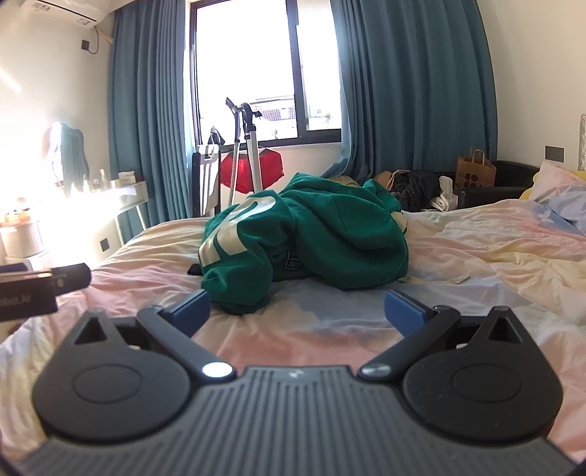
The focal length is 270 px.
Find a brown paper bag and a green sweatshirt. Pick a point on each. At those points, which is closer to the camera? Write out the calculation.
Brown paper bag: pixel (475, 172), depth ~ 152.1 cm
Green sweatshirt: pixel (330, 230), depth ~ 48.5 cm
Compare the depths: 48.5 < 152.1
Closer to the camera: green sweatshirt
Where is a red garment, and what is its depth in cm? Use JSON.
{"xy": [271, 164], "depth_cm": 154.2}
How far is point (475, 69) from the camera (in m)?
1.55
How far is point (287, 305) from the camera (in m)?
0.40
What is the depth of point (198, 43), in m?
1.82
